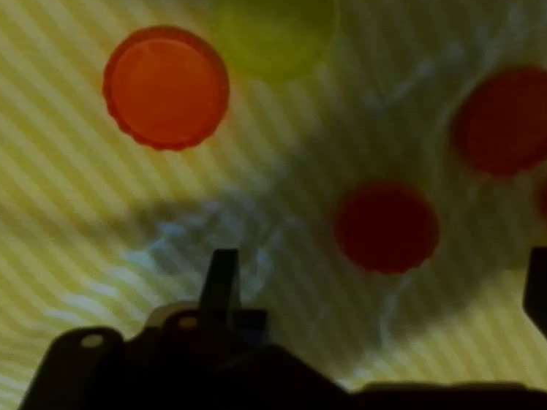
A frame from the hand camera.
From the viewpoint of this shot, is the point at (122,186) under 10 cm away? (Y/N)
N
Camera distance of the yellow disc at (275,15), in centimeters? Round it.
Around 13 cm
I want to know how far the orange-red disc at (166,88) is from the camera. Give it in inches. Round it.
Around 6 in
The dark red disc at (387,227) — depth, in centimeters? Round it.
Around 16 cm
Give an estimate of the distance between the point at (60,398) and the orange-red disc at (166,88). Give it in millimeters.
Around 79 mm
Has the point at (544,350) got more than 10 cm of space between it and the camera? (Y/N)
Y
